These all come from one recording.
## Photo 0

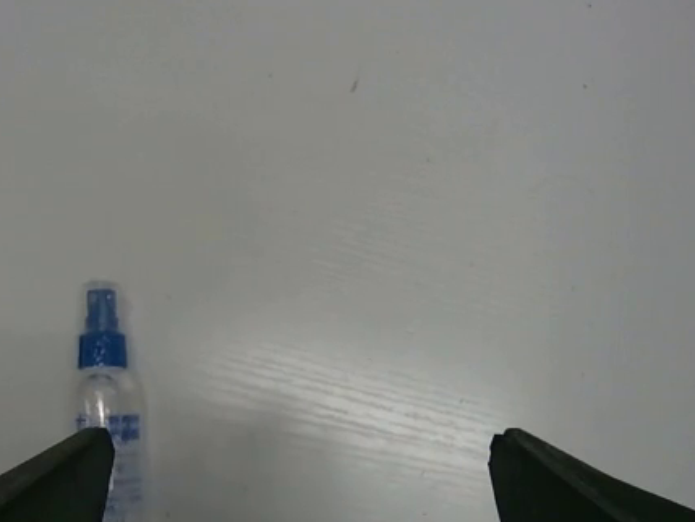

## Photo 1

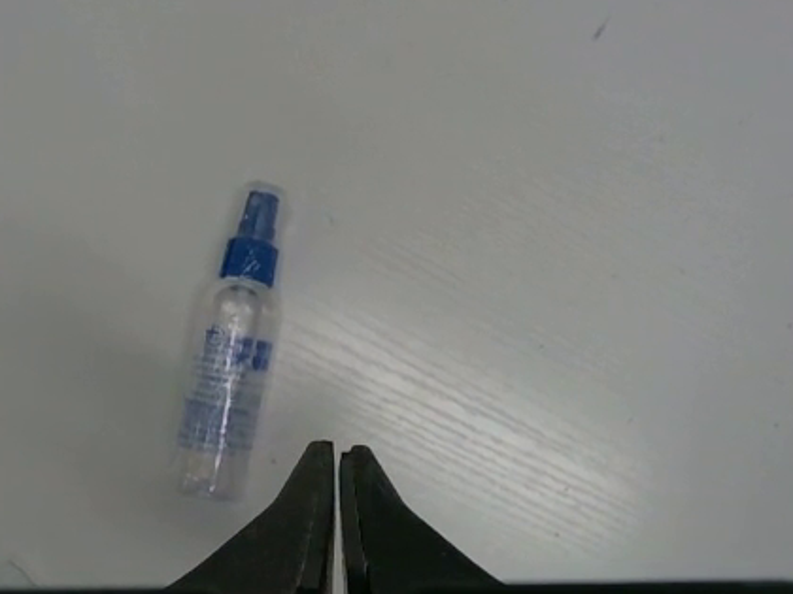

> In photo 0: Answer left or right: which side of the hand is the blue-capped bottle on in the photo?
Left.
